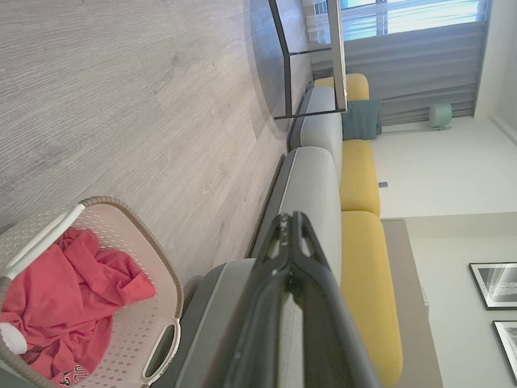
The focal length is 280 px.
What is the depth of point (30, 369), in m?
0.278
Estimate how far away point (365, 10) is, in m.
3.491
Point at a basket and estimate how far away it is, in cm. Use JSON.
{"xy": [139, 356], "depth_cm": 46.5}
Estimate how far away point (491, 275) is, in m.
2.338
